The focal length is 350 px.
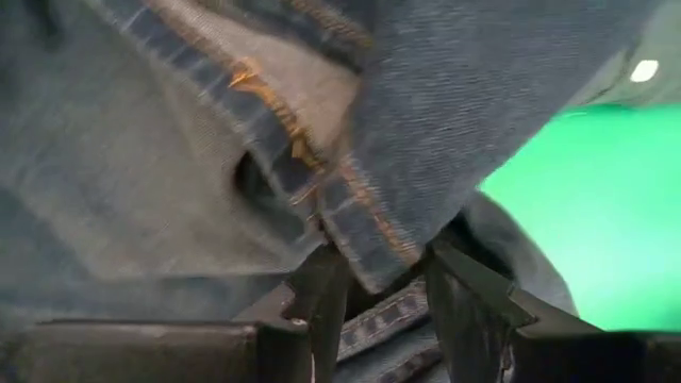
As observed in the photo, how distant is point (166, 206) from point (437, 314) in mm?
127

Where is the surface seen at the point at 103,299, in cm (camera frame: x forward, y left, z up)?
(16.0, 11.3, -4.9)

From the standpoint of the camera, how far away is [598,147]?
0.23 m

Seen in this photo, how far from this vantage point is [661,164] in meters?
0.25

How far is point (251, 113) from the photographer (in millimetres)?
104

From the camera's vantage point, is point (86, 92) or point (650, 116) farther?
point (650, 116)

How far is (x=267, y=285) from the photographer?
16.9cm

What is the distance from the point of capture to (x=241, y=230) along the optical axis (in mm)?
155

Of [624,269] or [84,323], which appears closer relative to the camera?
[84,323]

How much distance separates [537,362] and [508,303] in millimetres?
16

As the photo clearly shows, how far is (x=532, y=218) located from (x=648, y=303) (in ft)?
0.37

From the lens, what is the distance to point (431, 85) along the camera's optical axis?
9.1 cm

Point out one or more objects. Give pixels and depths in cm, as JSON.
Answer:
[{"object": "denim jeans", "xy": [404, 138], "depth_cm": 9.2}]

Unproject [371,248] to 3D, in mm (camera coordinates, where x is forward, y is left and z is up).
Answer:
(94, -8, -15)

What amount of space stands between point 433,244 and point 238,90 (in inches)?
2.92

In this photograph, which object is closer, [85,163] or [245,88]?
[245,88]

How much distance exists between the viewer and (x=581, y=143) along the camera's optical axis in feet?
0.76

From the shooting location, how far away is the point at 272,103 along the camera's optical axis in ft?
0.34
